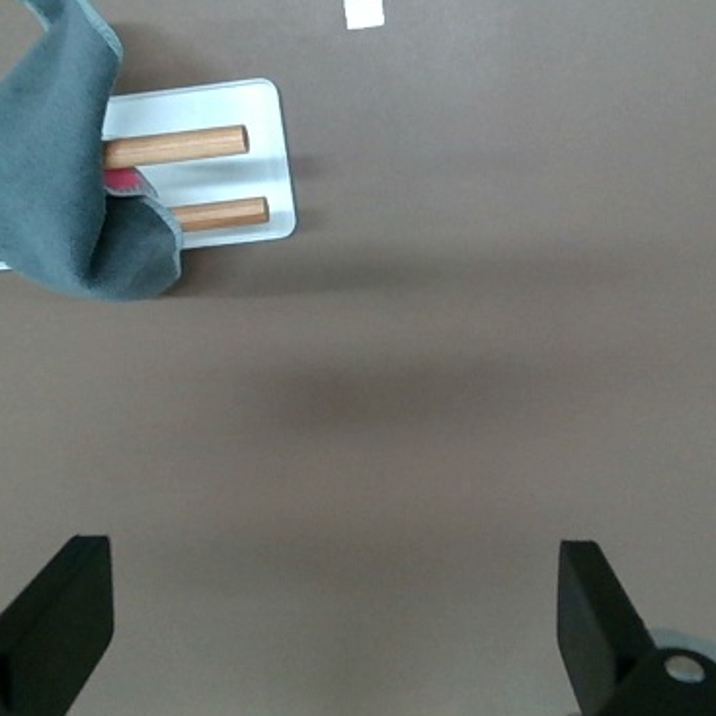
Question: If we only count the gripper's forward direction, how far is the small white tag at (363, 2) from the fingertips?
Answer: Projected onto the approach axis, the distance from the fingertips to the small white tag at (363, 2) comes to 34.3 centimetres.

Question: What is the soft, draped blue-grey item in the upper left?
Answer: Cloth

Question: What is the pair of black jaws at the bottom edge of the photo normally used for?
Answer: They are used to grip and pick up objects.

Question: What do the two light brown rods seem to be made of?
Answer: Wood

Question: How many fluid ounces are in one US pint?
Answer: 16 fluid ounces

